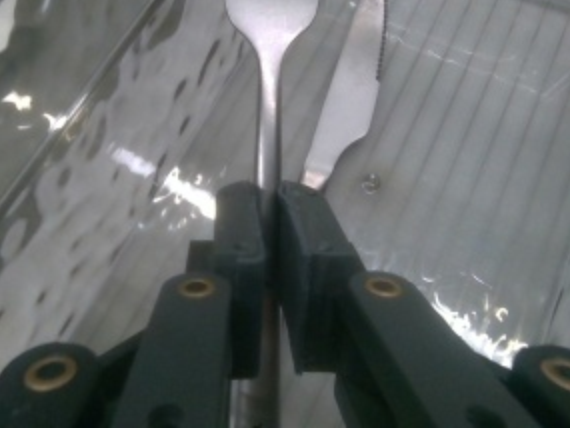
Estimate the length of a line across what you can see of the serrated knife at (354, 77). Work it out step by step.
Actual span ≈ 1.9 cm
Endpoints: (336, 72), (378, 85)
Apparent span = √((378 - 336)² + (85 - 72)²) = 44 px
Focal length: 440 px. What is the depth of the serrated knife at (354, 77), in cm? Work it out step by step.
Depth = focal length × actual span / apparent span = 440 × 1.9 / 44 = 19.0 cm
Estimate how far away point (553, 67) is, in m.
0.186
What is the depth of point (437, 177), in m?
0.174
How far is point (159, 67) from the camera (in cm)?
13.5
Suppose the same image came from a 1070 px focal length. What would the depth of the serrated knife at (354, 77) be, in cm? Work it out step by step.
Depth = focal length × actual span / apparent span = 1070 × 1.9 / 44 = 46.2 cm
